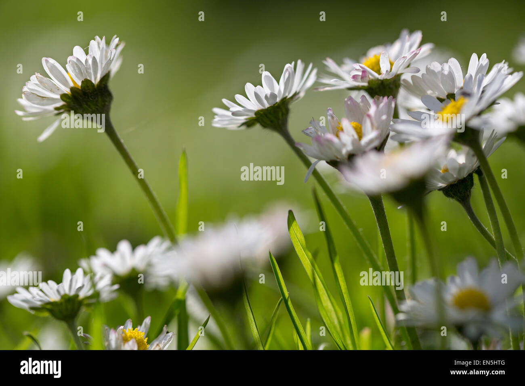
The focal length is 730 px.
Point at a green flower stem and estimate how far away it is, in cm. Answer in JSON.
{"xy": [341, 212], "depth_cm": 15.6}
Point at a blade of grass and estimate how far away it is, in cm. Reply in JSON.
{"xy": [339, 273], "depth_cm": 14.9}
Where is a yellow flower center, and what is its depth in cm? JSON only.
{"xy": [471, 299], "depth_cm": 12.3}
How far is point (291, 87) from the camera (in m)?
0.159
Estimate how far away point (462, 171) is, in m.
0.144
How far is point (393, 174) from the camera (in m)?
0.122
